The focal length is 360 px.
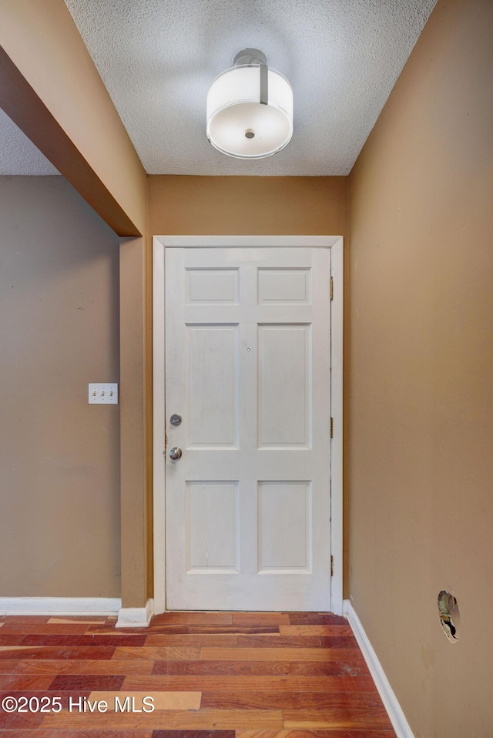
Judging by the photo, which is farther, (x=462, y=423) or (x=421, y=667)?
(x=421, y=667)

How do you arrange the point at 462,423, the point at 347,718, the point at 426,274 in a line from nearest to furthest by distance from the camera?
1. the point at 462,423
2. the point at 426,274
3. the point at 347,718

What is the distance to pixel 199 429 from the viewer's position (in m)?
1.90

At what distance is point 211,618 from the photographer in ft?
5.99

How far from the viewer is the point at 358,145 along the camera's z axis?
165 centimetres

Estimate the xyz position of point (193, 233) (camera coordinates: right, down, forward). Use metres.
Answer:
(-0.27, -0.70, 1.88)

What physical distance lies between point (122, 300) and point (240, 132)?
0.94 metres

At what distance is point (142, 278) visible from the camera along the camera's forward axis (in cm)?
180

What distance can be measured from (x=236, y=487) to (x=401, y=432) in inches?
37.6

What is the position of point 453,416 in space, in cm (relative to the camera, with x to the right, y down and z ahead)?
(54, 12, 96)

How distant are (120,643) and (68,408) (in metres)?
1.13

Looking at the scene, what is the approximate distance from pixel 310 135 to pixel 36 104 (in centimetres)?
110

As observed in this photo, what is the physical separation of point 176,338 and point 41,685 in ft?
5.12

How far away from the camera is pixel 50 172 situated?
1.85 m

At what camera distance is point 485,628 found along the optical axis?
32.1 inches

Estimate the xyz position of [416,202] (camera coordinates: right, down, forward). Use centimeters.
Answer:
(54, -53, 116)

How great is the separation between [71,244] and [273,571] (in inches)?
78.4

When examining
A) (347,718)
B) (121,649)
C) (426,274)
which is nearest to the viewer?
(426,274)

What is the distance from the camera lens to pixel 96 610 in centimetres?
187

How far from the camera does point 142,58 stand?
47.3 inches

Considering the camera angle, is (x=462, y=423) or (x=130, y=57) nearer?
(x=462, y=423)

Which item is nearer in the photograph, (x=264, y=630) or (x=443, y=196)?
(x=443, y=196)

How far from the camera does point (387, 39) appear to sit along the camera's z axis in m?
1.13
